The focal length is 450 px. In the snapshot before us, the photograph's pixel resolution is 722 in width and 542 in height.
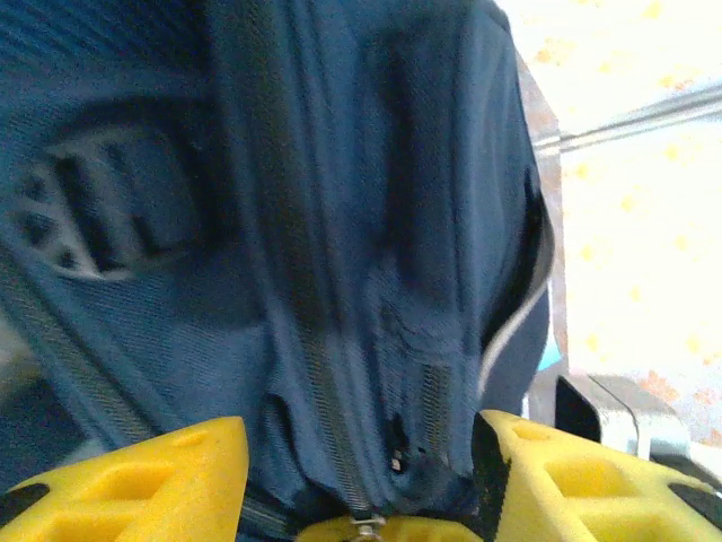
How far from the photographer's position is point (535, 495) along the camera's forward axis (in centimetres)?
6.0

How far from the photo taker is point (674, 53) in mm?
577

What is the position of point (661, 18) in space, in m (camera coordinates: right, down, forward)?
(0.365, -0.302, 0.525)

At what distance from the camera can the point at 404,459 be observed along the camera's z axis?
12.9 centimetres

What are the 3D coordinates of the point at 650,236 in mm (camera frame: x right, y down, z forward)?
(444, -53, 662)

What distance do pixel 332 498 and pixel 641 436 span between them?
0.296ft

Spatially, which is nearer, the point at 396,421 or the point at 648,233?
the point at 396,421

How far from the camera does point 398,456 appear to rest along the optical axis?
13.0cm

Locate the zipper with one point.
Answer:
(310, 374)

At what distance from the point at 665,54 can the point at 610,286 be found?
1.064 ft

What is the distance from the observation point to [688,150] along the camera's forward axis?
65.3 centimetres

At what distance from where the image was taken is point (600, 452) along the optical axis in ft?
0.23

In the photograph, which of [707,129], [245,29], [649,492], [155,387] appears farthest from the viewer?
[707,129]

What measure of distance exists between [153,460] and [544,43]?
659 mm

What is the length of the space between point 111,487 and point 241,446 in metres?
0.03

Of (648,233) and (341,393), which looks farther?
(648,233)

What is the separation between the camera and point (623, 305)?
2.177ft

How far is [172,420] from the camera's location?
0.358ft
